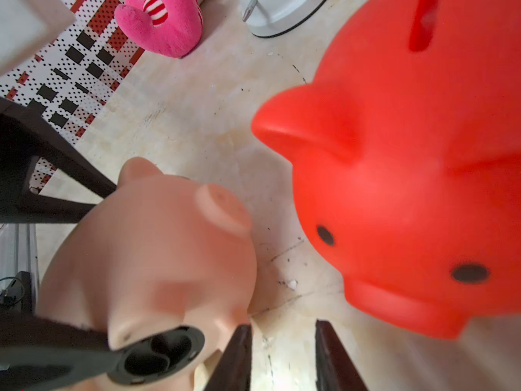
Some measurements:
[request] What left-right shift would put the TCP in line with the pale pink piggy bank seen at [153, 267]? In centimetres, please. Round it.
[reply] left by 5 cm
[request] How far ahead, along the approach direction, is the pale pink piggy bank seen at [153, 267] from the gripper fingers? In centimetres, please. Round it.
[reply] 2 cm
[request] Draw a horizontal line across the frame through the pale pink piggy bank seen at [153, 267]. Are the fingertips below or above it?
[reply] below
